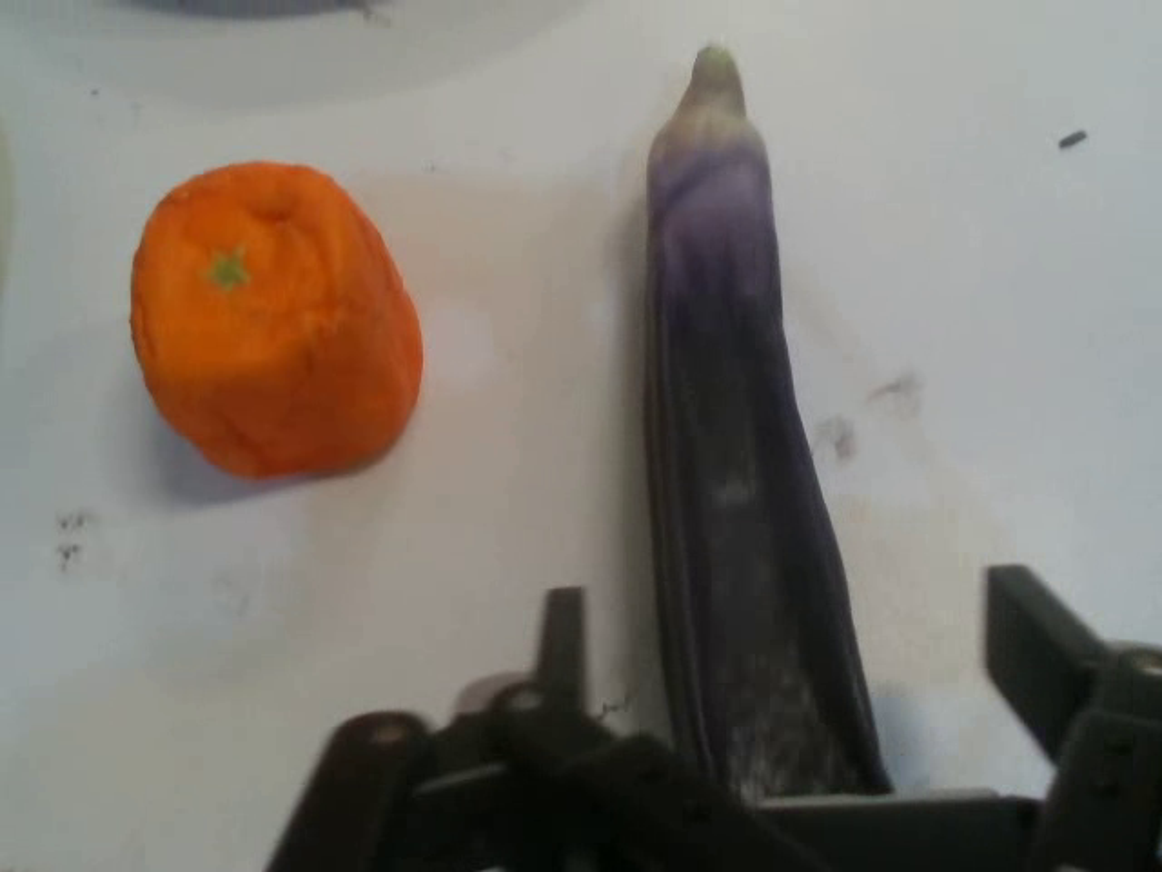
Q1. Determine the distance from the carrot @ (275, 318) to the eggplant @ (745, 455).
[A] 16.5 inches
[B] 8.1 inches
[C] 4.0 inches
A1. C

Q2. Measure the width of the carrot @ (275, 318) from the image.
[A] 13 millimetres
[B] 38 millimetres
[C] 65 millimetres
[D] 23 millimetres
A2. C

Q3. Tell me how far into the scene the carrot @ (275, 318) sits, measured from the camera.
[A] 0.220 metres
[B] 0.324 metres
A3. A

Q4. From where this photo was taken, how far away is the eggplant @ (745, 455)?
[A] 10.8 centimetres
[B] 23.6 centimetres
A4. B

